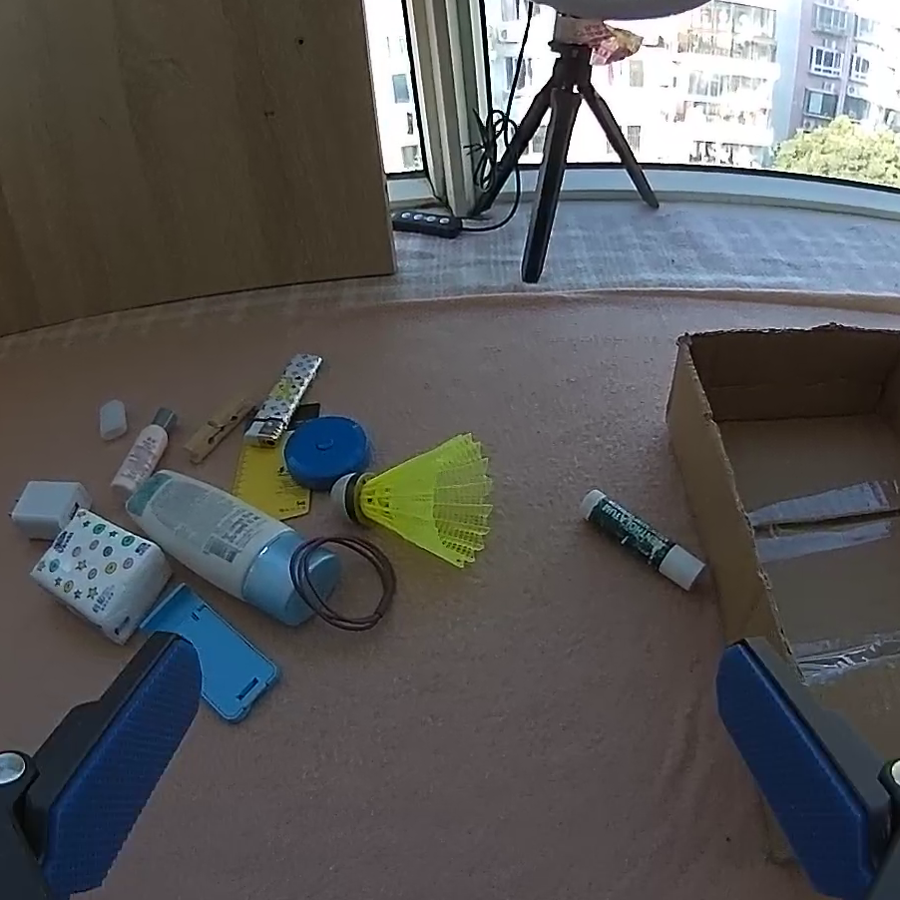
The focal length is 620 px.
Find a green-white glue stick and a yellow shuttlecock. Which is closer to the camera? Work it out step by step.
Green-white glue stick: pixel (600, 509), depth ≈ 30.0 cm
Yellow shuttlecock: pixel (433, 500), depth ≈ 27.2 cm
Comparison: 27.2 < 30.0
Closer: yellow shuttlecock
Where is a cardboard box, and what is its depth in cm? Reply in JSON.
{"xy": [871, 532], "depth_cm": 28.0}
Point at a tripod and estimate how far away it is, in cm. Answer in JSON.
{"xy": [566, 86], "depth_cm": 42.6}
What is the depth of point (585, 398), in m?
0.38
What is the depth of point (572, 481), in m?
0.33
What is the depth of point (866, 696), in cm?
22.2
